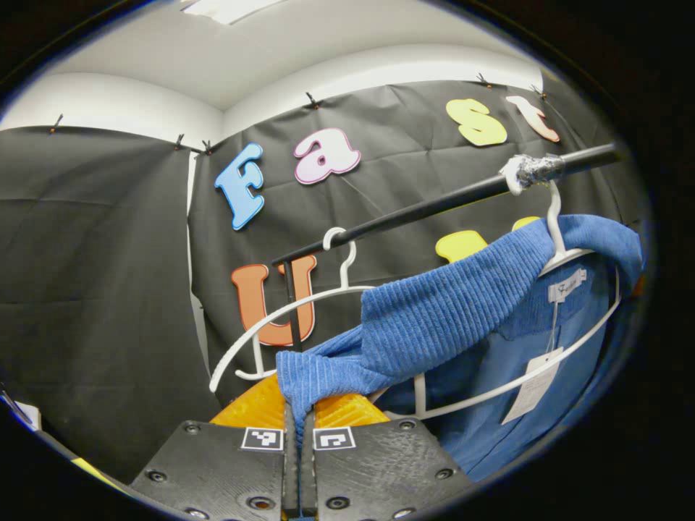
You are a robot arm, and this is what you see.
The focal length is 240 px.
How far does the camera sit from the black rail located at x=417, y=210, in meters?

Roughly 0.202m

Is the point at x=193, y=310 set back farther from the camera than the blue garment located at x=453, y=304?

Yes

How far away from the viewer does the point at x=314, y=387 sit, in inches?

Roughly 3.9in

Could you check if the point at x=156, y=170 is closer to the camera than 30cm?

No

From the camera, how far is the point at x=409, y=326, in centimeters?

Roughly 11.9cm

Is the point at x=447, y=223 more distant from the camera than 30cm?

Yes

